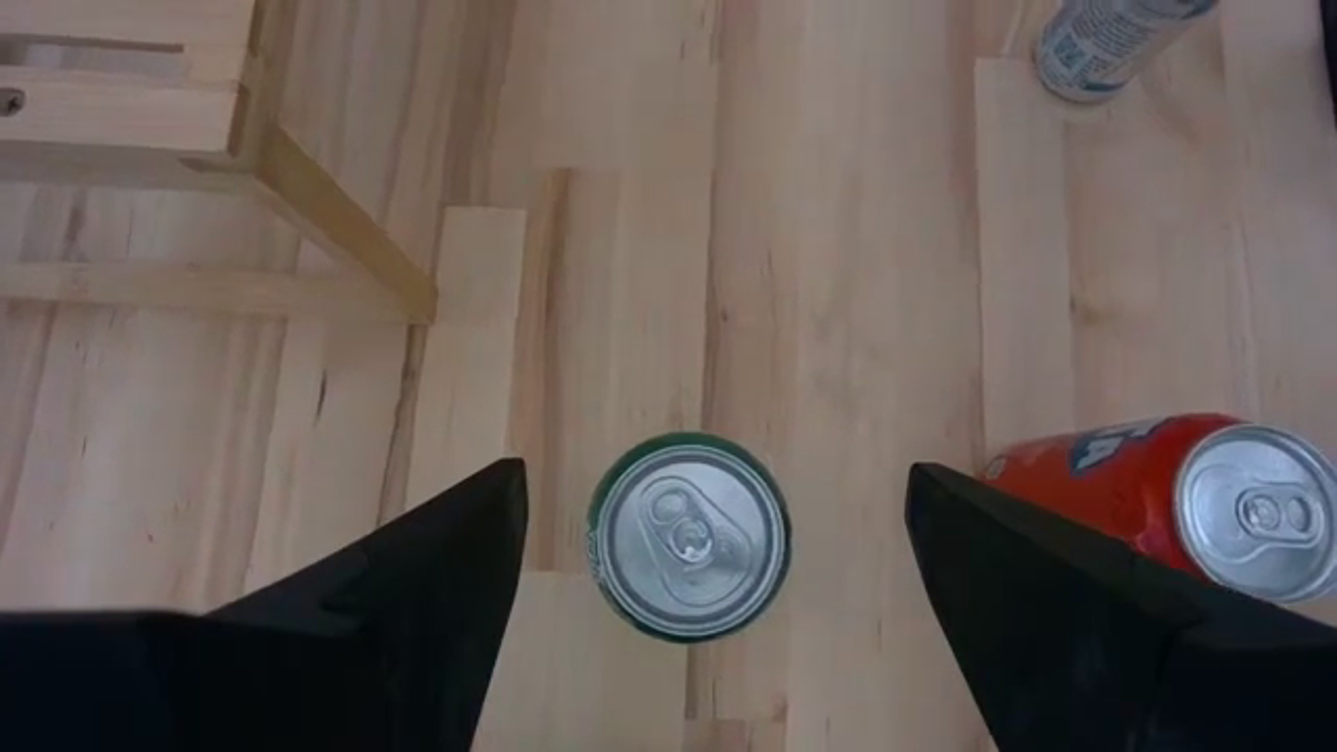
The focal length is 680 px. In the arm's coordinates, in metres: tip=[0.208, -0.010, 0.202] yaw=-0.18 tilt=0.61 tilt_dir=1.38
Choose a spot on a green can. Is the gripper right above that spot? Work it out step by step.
Green can: at (686, 535)
Where the gripper would land: (707, 528)
Gap right in the picture ≈ -0.006 m
Gap up in the picture ≈ -0.001 m
Picture right, in the arm's axes = (cos(yaw), sin(yaw)) = (cos(-0.18), sin(-0.18)) = (0.984, -0.179)
Picture up, in the arm's axes = (-sin(yaw), cos(yaw)) = (0.179, 0.984)
Move = gap right * picture right + gap up * picture up = -0.006 * (0.984, -0.179) + (-0.001) * (0.179, 0.984) = (-0.006, 0.000) m
Goal = tip + move = (0.208, -0.010) + (-0.006, 0.000) = (0.202, -0.010) m
Length of the move = sqrt((-0.006)^2 + 0.000^2) = 0.006 m
Lined up (within 0.02 m)? 0.006 < 0.02, so yes
